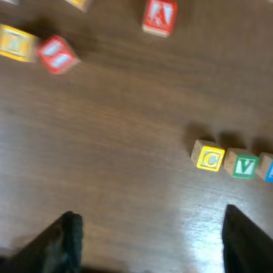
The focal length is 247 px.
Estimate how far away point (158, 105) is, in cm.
31.4
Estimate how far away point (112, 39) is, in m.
0.289
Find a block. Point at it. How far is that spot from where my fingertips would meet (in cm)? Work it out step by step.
Where the fingertips would meet: pixel (141, 224), depth ~ 9.5 cm
Block: pixel (159, 15), depth ~ 25.7 cm
Forward = object depth - fingertip depth = 25.7 - 9.5 = 16.2 cm
Right of the fingertips ~ 1.7 cm
Down from the fingertips ~ -16.1 cm
Total distance = sqrt(forward**2 + right**2 + down**2) = sqrt(16.2**2 + 1.7**2 + (-16.1)**2) = 22.9 cm
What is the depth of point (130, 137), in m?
0.323
